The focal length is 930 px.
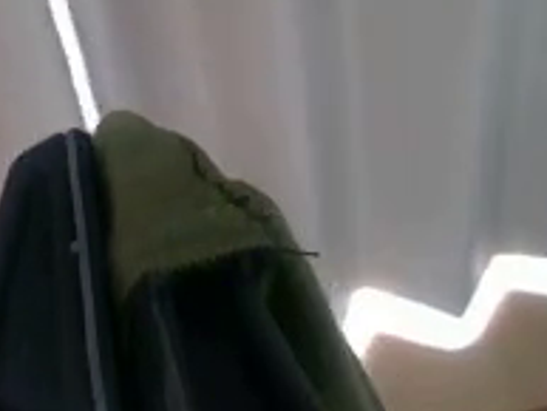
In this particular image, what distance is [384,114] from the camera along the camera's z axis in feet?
3.05

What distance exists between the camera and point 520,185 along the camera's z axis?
1.06m

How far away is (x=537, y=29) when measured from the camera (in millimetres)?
909

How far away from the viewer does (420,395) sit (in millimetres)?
1188

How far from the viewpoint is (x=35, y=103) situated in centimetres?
79.3

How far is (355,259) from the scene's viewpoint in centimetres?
107.5

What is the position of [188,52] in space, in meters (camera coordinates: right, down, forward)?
(-0.074, -0.133, 0.809)

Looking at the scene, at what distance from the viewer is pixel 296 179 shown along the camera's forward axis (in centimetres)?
96.1

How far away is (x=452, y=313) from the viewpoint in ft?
3.89

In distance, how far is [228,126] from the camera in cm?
88.7
